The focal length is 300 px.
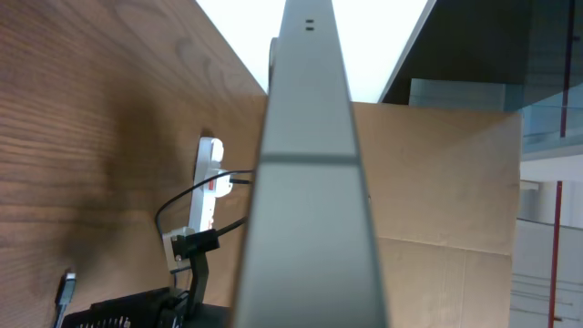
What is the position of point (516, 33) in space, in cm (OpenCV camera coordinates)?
(133.8, -78.7, 175.9)

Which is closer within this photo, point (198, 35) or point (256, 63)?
point (198, 35)

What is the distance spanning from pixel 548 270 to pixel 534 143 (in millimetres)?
1214

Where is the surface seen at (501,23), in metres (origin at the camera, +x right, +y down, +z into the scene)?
(1.228, -0.836, 1.735)

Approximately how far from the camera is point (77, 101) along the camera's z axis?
283 millimetres

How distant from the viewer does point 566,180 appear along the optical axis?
243.9 cm

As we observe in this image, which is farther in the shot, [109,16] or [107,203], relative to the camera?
[107,203]

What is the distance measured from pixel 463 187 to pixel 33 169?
93.9 cm

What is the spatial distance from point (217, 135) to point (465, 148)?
70.8cm

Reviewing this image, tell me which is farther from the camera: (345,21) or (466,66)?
(466,66)

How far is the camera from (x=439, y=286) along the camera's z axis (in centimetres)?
84.4

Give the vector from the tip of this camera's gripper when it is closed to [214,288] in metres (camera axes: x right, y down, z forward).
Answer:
(-0.190, 0.263, 0.611)

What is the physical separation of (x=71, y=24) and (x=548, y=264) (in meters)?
3.64

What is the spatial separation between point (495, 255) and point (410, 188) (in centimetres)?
29.5

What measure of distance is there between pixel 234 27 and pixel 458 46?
5.750 feet

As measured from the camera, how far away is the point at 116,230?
0.36 m

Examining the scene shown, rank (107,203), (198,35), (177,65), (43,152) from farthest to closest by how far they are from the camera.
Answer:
(198,35), (177,65), (107,203), (43,152)

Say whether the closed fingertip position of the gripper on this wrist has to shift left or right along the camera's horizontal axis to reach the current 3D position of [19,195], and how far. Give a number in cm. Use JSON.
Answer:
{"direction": "left", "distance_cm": 22.4}

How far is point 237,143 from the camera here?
29.64 inches

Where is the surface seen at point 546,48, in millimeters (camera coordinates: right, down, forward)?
(1758, -806, 2045)

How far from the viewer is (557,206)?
8.746 ft

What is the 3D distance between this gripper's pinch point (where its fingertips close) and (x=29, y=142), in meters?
0.27

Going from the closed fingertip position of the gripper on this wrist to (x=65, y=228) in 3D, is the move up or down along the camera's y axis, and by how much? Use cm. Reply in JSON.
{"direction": "down", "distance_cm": 2.8}

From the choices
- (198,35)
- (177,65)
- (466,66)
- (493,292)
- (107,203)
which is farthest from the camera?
(466,66)

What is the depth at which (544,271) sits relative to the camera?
2.67m

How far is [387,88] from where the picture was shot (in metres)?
0.81

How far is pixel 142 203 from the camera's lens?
39.9 cm
